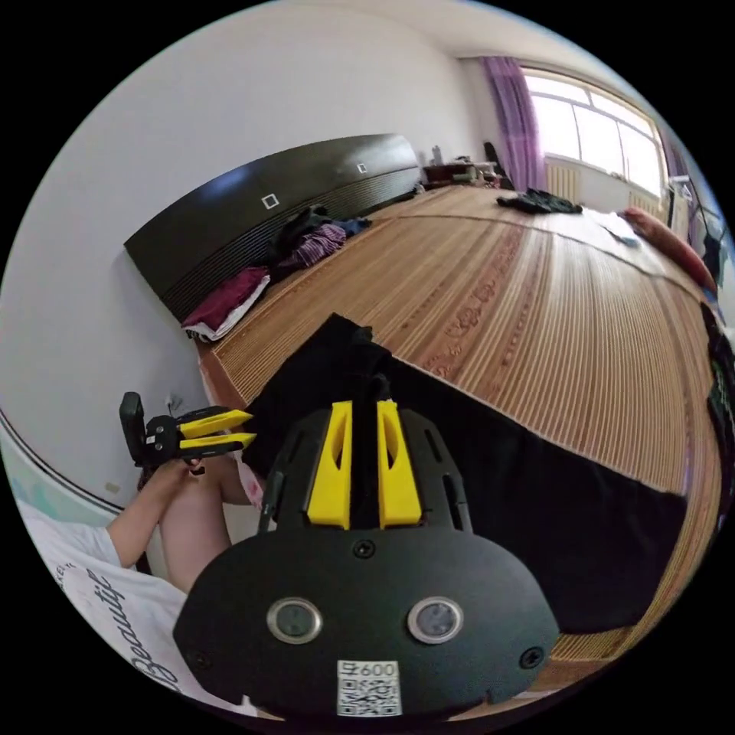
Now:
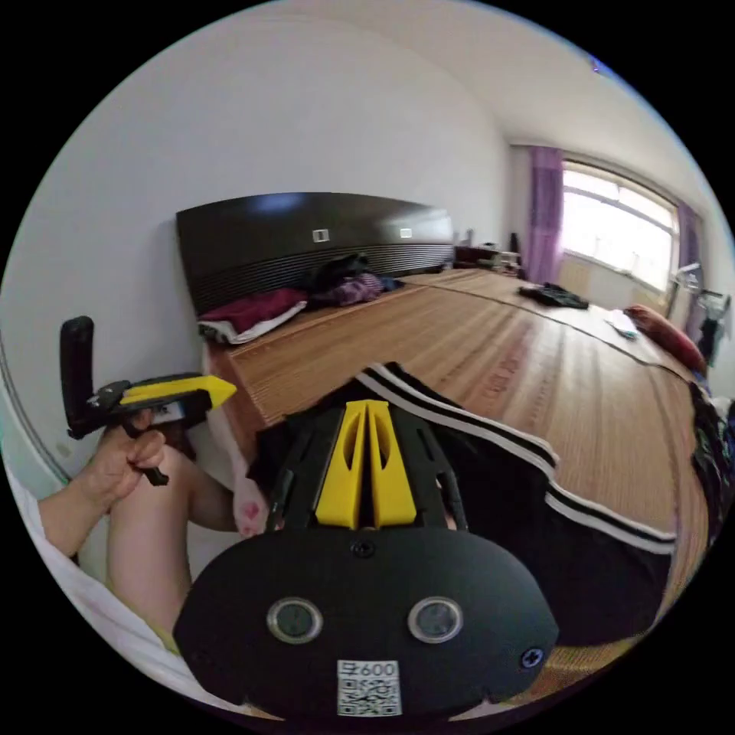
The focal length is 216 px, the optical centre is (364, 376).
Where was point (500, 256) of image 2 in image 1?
[475, 168]
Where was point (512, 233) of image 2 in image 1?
[485, 143]
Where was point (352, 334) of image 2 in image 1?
[317, 296]
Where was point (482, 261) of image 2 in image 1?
[457, 176]
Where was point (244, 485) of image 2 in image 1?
[243, 467]
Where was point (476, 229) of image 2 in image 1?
[443, 145]
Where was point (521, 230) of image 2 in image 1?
[494, 137]
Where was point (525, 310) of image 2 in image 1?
[505, 223]
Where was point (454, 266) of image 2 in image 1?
[426, 188]
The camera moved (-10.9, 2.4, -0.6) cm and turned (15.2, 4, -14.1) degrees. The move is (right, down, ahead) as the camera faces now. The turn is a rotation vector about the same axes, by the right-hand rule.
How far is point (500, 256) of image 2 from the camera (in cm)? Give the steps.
Same point in image 1: (475, 168)
Lens distortion: too large to triangulate
Estimated depth ≈ 185.6 cm
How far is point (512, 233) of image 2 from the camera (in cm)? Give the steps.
Same point in image 1: (485, 143)
Lens distortion: too large to triangulate
Estimated depth ≈ 293.7 cm
